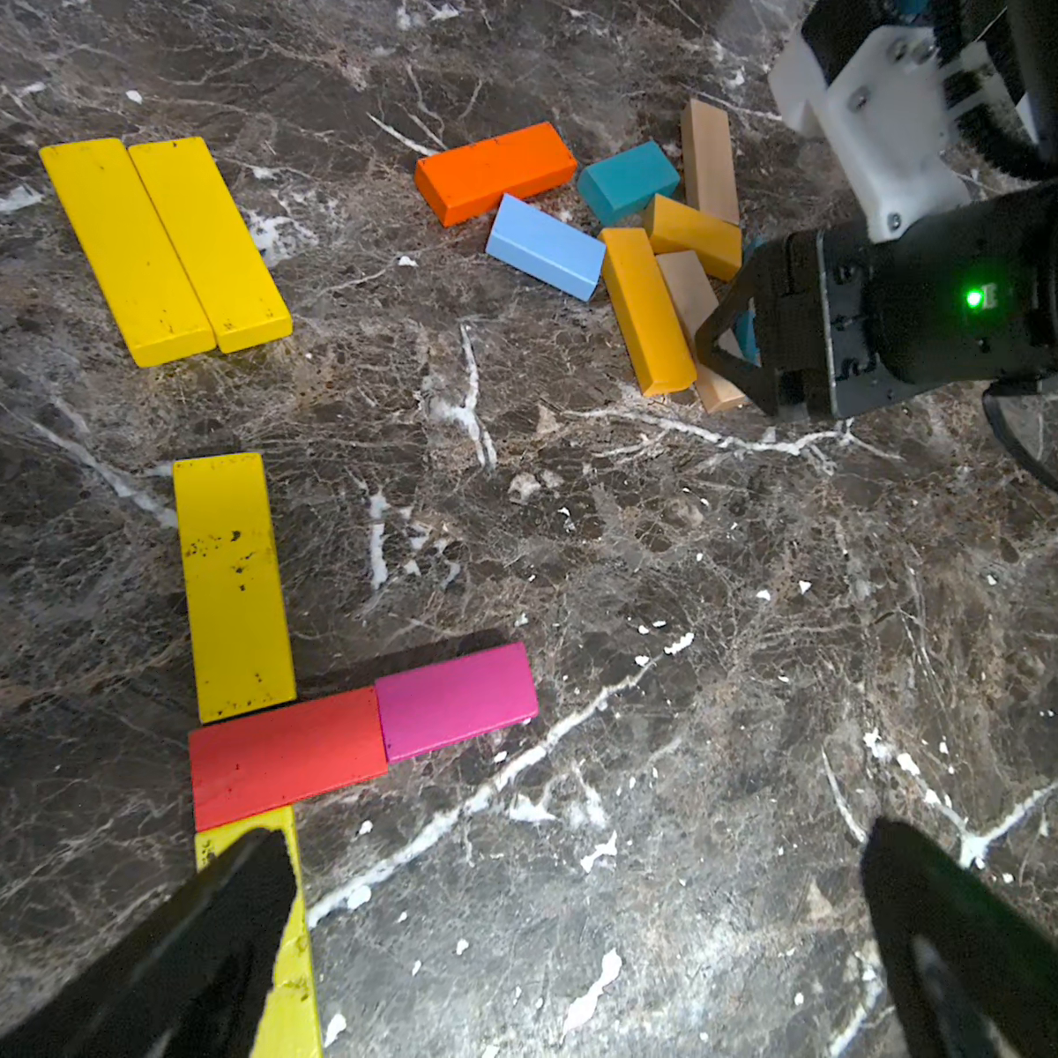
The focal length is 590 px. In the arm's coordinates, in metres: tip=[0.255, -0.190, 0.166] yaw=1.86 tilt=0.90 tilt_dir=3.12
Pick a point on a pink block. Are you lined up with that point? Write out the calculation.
Pink block: pixel (469, 696)
Going straight down, the gripper lands at: (426, 800)
Error right in the image ~ 0.012 m
Error up in the image ~ 0.035 m
Image right, in the arm's axes = (cos(yaw), sin(yaw)) = (cos(1.86), sin(1.86)) = (-0.285, 0.958)
Image up, in the arm's axes = (-sin(yaw), cos(yaw)) = (-0.958, -0.285)
Move = error right * image right + error up * image up = 0.012 * (-0.285, 0.958) + 0.035 * (-0.958, -0.285) = (-0.037, 0.002) m
Goal = tip + move = (0.255, -0.190) + (-0.037, 0.002) = (0.218, -0.188) m
Length of the move = sqrt((-0.037)**2 + 0.002**2) = 0.037 m
Lined up (within 0.02 m)? 0.037 >= 0.02, so no
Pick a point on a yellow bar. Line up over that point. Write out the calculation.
Yellow bar: pixel (240, 633)
Going straight down, the gripper lands at: (426, 800)
Error right in the image ~ -0.071 m
Error up in the image ~ 0.053 m
Image right, in the arm's axes = (cos(yaw), sin(yaw)) = (cos(1.86), sin(1.86)) = (-0.285, 0.958)
Image up, in the arm's axes = (-sin(yaw), cos(yaw)) = (-0.958, -0.285)
Move = error right * image right + error up * image up = -0.071 * (-0.285, 0.958) + 0.053 * (-0.958, -0.285) = (-0.031, -0.083) m
Goal = tip + move = (0.255, -0.190) + (-0.031, -0.083) = (0.224, -0.273) m
Length of the move = sqrt((-0.031)**2 + (-0.083)**2) = 0.089 m
Lined up to begin with (within 0.02 m)? 0.089 >= 0.02, so no
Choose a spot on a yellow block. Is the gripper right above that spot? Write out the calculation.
Yellow block: pixel (110, 211)
Going straight down, the gripper lands at: (426, 800)
Error right in the image ~ -0.144 m
Error up in the image ~ 0.207 m
Image right, in the arm's axes = (cos(yaw), sin(yaw)) = (cos(1.86), sin(1.86)) = (-0.285, 0.958)
Image up, in the arm's axes = (-sin(yaw), cos(yaw)) = (-0.958, -0.285)
Move = error right * image right + error up * image up = -0.144 * (-0.285, 0.958) + 0.207 * (-0.958, -0.285) = (-0.157, -0.197) m
Goal = tip + move = (0.255, -0.190) + (-0.157, -0.197) = (0.098, -0.387) m
Length of the move = sqrt((-0.157)**2 + (-0.197)**2) = 0.252 m
Lined up (within 0.02 m)? 0.252 >= 0.02, so no
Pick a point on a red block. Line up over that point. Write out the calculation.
Red block: pixel (275, 758)
Going straight down, the gripper lands at: (426, 800)
Error right in the image ~ -0.054 m
Error up in the image ~ 0.015 m
Image right, in the arm's axes = (cos(yaw), sin(yaw)) = (cos(1.86), sin(1.86)) = (-0.285, 0.958)
Image up, in the arm's axes = (-sin(yaw), cos(yaw)) = (-0.958, -0.285)
Move = error right * image right + error up * image up = -0.054 * (-0.285, 0.958) + 0.015 * (-0.958, -0.285) = (0.001, -0.056) m
Goal = tip + move = (0.255, -0.190) + (0.001, -0.056) = (0.256, -0.246) m
Length of the move = sqrt(0.001**2 + (-0.056)**2) = 0.056 m
Lined up to begin with (within 0.02 m)? 0.056 >= 0.02, so no
